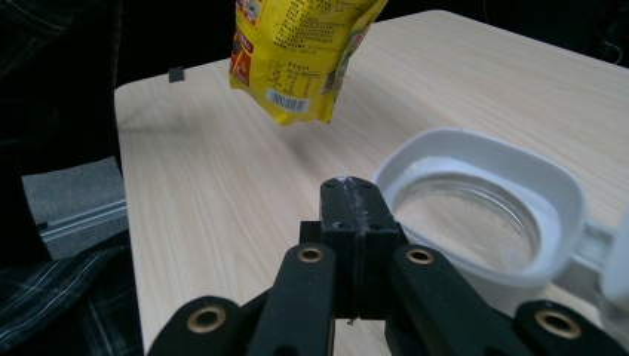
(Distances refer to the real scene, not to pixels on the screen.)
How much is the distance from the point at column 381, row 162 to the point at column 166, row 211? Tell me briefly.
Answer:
roughly 7.7 inches
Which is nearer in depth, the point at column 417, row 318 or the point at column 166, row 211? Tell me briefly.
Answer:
the point at column 417, row 318
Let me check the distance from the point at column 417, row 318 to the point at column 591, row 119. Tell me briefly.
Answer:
Straight line: 15.6 inches.
